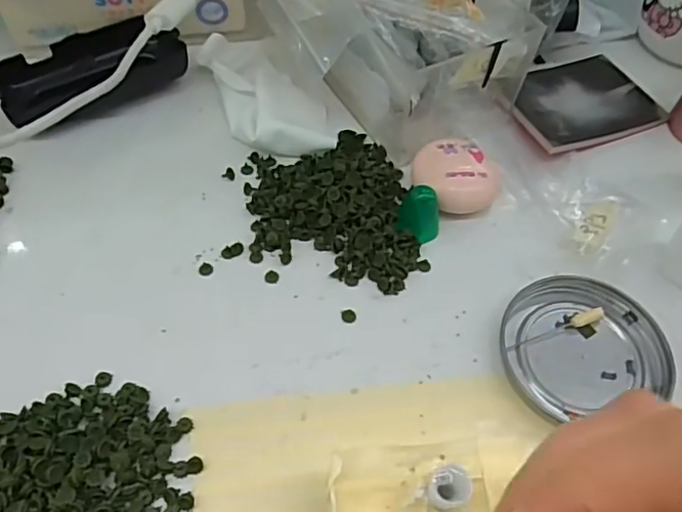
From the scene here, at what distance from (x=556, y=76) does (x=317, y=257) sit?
21.5 centimetres

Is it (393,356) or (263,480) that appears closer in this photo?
(263,480)

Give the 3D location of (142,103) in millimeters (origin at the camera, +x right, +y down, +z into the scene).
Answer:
(-126, -97, 377)

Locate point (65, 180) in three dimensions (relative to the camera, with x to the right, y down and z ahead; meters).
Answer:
(-0.157, -0.043, 0.336)

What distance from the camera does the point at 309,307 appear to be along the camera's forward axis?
297 millimetres

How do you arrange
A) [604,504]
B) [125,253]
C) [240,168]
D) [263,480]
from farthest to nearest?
[240,168] > [125,253] > [263,480] > [604,504]

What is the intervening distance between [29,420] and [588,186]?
312 millimetres

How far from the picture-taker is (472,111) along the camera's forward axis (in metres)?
0.37

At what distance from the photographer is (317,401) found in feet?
0.88

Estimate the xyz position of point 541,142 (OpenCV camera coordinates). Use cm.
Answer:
(12.0, -6.8, 35.3)

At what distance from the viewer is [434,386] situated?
27.5 cm

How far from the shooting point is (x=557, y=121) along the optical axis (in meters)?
0.36

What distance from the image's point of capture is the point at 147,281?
30.4 centimetres

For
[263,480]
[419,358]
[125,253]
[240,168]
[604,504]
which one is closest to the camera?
[604,504]

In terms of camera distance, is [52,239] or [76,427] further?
[52,239]

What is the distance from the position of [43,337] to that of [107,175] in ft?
0.34

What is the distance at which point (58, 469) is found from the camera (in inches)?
9.33

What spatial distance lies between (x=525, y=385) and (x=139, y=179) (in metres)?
0.24

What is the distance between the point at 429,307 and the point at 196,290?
0.12 m

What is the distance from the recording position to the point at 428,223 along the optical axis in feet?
1.03

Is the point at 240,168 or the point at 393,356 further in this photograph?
the point at 240,168

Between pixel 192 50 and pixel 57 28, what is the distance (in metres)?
0.09

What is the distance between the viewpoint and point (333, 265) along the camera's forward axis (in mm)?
310
